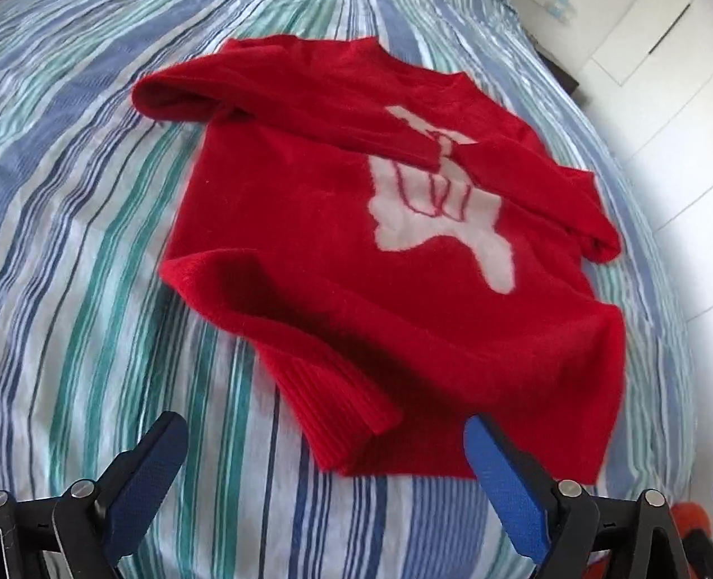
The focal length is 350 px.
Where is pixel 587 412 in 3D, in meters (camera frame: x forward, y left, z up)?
(0.214, -0.182, -0.089)

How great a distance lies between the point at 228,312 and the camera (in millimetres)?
136

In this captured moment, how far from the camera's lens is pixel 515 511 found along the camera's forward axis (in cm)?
7.1

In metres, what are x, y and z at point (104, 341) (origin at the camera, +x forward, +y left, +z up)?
(0.130, 0.118, -0.023)

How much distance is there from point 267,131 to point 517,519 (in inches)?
9.96

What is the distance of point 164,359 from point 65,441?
68 mm

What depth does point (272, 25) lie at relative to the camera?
0.330 meters

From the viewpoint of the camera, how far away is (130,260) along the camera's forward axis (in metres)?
0.153

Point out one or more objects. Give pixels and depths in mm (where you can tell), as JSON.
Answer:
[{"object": "small red sweater", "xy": [330, 236], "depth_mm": 197}, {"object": "striped bed cover", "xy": [21, 282]}]

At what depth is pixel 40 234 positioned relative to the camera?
13.5 cm

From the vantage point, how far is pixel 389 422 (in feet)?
0.499

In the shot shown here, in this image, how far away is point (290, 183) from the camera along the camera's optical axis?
0.208 meters

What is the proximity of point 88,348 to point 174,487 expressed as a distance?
0.256 ft

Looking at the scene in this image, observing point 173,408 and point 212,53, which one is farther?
point 212,53

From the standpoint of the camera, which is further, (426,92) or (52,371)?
(426,92)

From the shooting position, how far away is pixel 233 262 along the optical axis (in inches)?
5.72

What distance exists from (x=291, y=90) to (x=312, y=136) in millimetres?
48

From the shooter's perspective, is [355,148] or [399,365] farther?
[355,148]
